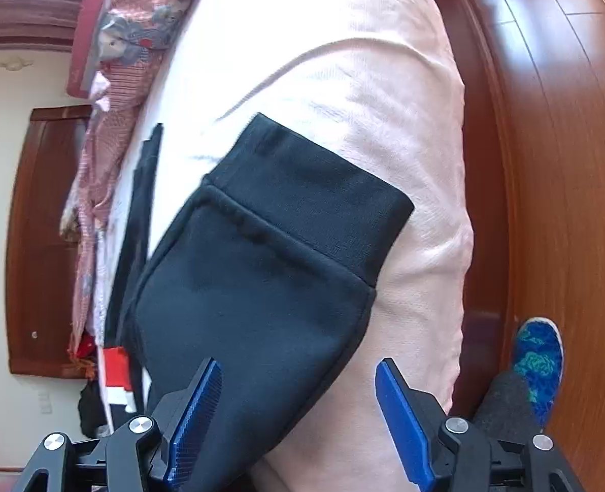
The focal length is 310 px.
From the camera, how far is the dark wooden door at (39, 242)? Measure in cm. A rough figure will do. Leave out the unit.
145

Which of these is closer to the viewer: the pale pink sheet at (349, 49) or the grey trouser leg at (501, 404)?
pale pink sheet

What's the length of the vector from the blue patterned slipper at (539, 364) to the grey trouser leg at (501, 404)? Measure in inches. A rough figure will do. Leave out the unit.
6

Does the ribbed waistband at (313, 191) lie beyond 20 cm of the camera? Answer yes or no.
no

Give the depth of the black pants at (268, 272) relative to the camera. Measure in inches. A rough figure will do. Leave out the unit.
6

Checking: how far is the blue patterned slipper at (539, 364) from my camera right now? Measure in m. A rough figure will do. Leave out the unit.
0.35

